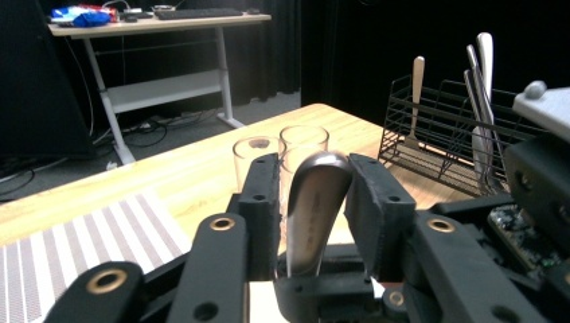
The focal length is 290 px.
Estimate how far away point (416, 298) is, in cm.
6.4
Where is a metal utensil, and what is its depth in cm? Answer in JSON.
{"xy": [323, 174], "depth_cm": 7.9}
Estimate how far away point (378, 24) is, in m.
1.366
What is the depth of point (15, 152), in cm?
149.7
